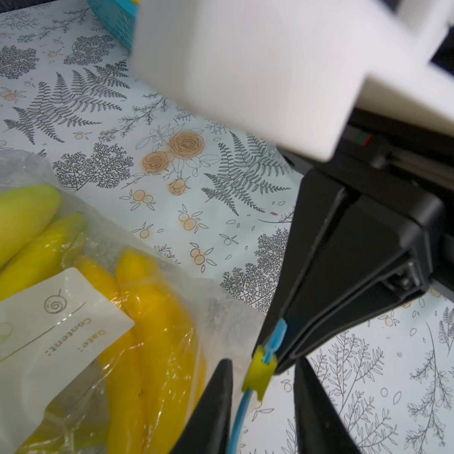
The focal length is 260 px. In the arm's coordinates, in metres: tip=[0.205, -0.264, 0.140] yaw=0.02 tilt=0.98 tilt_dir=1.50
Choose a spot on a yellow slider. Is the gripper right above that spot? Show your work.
Yellow slider: at (260, 373)
Where the gripper would land: (259, 369)
Gap right in the image ≈ 0.000 m
Gap up in the image ≈ -0.002 m
Image right, in the arm's axes = (cos(yaw), sin(yaw)) = (cos(0.02), sin(0.02)) = (1.000, 0.020)
Image up, in the arm's axes = (-sin(yaw), cos(yaw)) = (-0.020, 1.000)
Move = gap right × image right + gap up × image up = 0.000 × (1.000, 0.020) + (-0.002) × (-0.020, 1.000) = (0.000, -0.002) m
Target = tip + move = (0.205, -0.264) + (0.000, -0.002) = (0.205, -0.266) m
Length of the move = √(0.000² + (-0.002)²) = 0.002 m
Lined up (within 0.02 m)? 0.002 < 0.02, so yes
